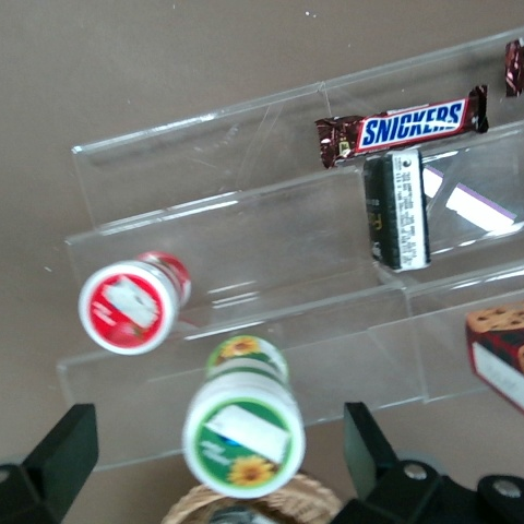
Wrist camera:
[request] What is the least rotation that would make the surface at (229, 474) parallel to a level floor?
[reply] 2°.
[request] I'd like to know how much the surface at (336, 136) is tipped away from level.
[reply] 19°.
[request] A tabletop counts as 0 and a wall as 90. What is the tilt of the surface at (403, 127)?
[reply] 5°.
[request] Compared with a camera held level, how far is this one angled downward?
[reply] 82°.
